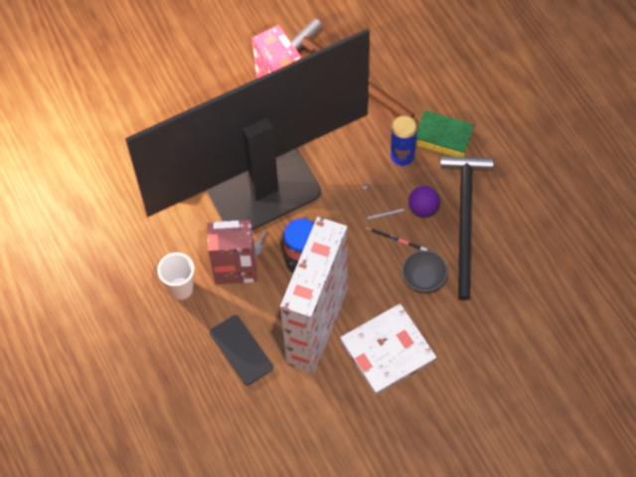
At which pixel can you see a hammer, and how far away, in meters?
[465, 214], 3.094 meters

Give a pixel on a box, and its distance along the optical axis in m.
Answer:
(388, 349), 2.970 m

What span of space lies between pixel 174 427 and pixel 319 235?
1.662 feet

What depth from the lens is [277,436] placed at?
291.8cm

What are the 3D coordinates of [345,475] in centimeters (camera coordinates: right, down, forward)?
(5.4, 46.5, 288.1)

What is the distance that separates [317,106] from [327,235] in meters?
0.333

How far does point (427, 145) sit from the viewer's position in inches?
125.14

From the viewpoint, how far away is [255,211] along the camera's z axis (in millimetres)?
3125

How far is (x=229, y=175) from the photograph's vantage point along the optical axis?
303.8 centimetres

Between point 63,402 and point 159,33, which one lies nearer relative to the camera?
point 63,402

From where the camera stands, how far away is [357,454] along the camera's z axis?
289.9 cm

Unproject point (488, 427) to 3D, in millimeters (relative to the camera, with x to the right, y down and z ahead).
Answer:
(338, 376, 2917)

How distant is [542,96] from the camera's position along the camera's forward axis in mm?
3243

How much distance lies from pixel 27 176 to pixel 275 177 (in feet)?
1.803

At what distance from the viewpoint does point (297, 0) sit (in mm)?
3368

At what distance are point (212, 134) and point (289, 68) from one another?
20.7 cm

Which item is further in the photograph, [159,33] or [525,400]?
[159,33]

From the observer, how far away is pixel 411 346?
9.749 ft
